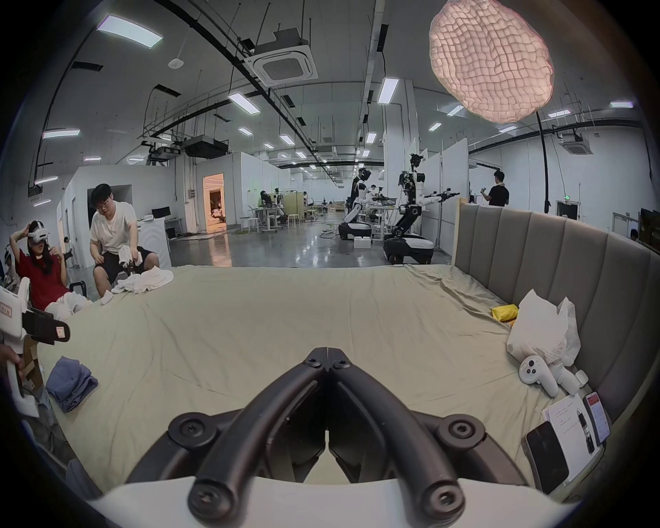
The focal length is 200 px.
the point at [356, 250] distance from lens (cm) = 323.9
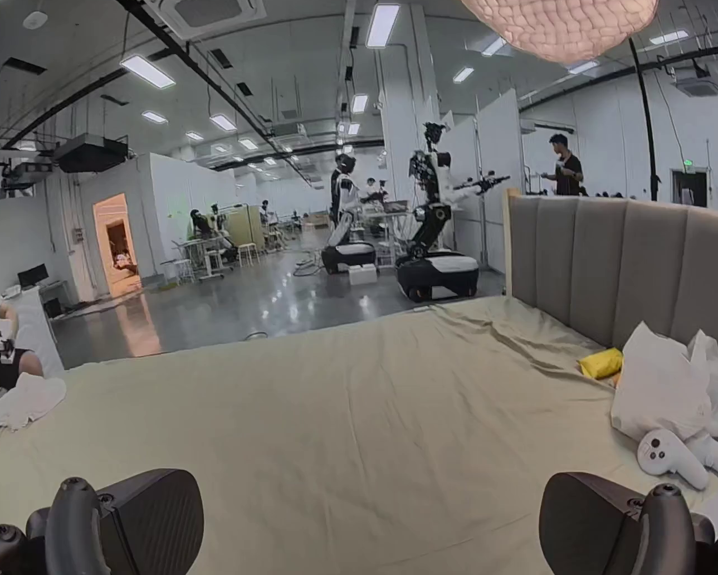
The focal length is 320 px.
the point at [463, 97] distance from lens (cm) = 607.3
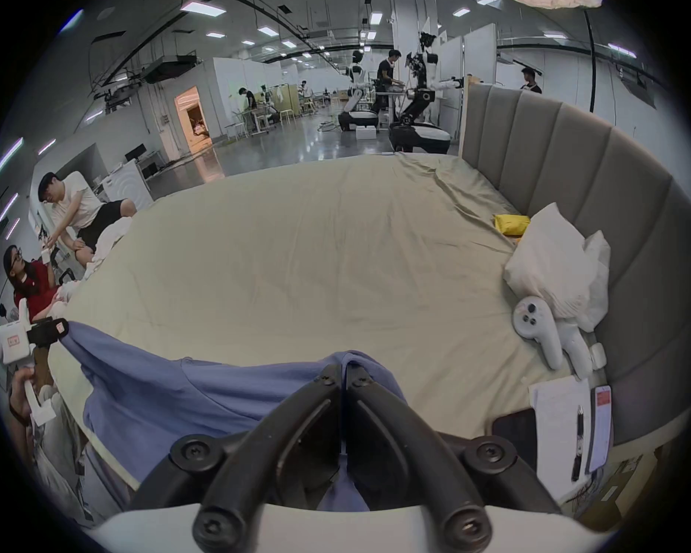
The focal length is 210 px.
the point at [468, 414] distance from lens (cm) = 20.2
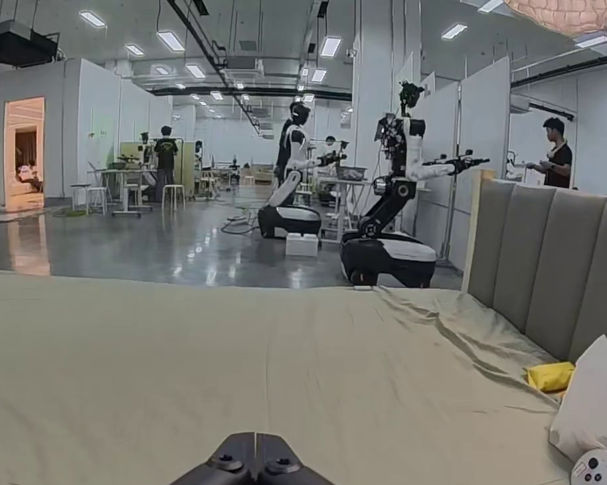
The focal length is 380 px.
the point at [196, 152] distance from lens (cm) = 632.5
